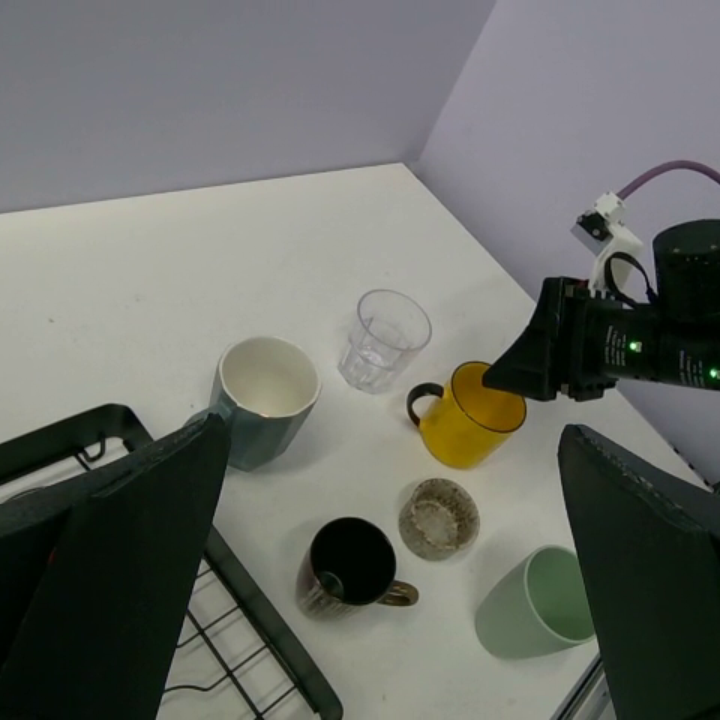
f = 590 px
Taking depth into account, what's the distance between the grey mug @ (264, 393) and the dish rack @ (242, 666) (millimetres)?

About 214 mm.

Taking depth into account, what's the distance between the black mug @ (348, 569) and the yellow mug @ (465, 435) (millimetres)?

About 179 mm.

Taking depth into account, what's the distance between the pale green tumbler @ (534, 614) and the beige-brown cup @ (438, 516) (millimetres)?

About 158 mm.

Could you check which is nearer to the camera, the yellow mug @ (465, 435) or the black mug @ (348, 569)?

Closer: the black mug

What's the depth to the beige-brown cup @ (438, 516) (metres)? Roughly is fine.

0.58 m, roughly.

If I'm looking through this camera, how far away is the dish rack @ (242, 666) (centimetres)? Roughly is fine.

Its depth is about 43 cm.

